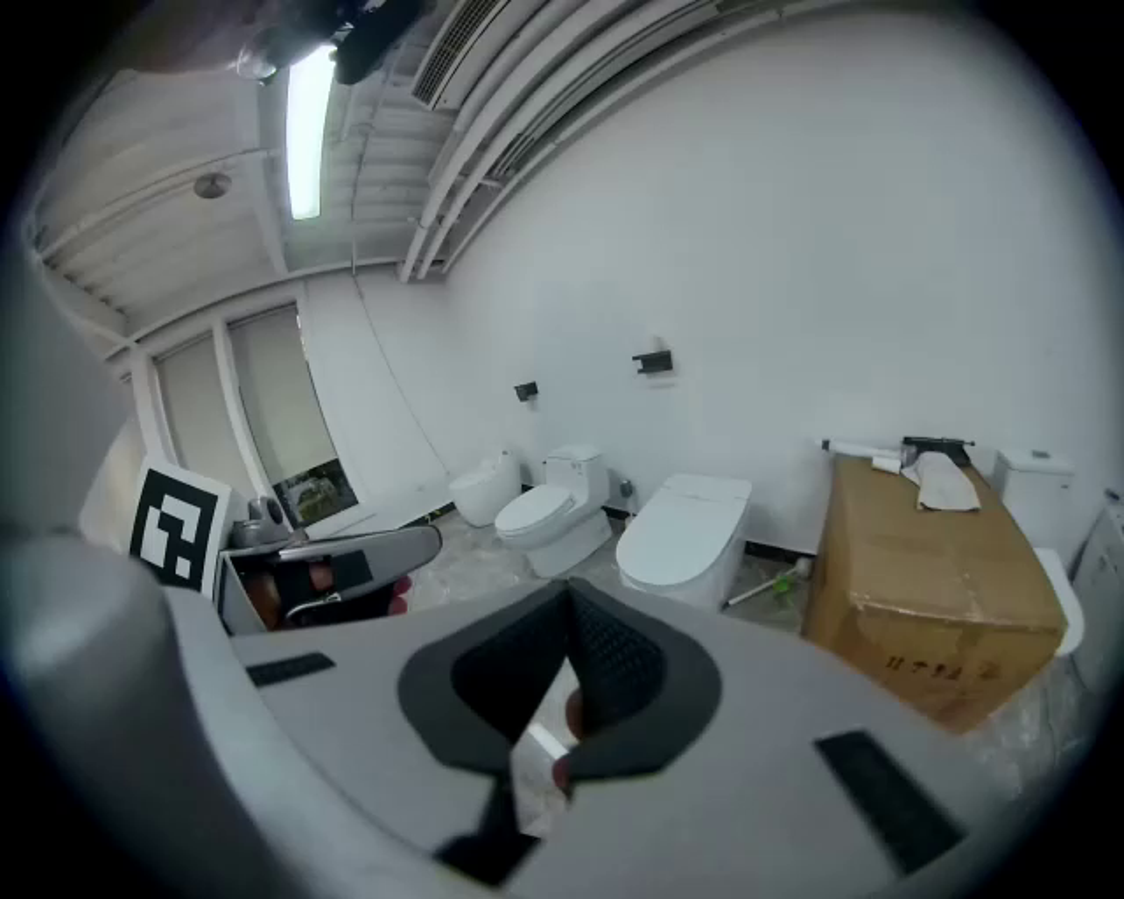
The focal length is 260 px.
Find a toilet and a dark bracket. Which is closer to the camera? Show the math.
Toilet: at (555, 522), depth ≈ 147.3 cm
Dark bracket: at (654, 364), depth ≈ 124.4 cm
Compare the depths: 124.4 < 147.3
Closer: dark bracket
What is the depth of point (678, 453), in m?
1.345
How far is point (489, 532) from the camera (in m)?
2.218
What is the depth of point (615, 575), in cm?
136.6
